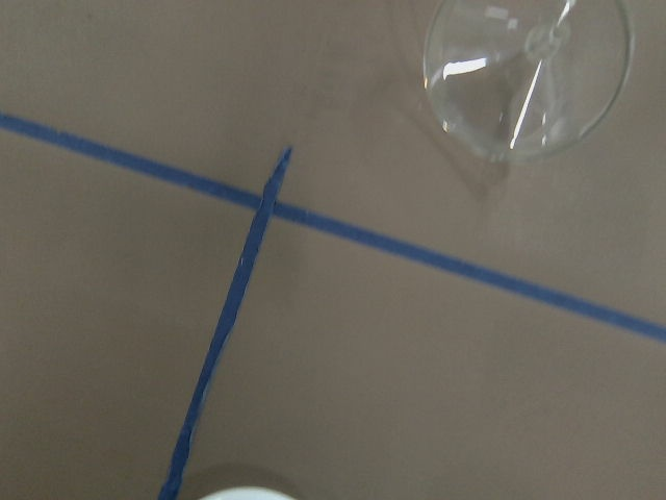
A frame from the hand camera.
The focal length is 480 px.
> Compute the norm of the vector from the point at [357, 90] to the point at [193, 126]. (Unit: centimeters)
11cm
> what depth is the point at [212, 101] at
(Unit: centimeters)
31cm
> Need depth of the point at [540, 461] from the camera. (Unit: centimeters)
29cm
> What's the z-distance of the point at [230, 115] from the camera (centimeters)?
31cm
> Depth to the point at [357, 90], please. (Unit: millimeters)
322mm
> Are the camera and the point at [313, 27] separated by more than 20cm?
yes
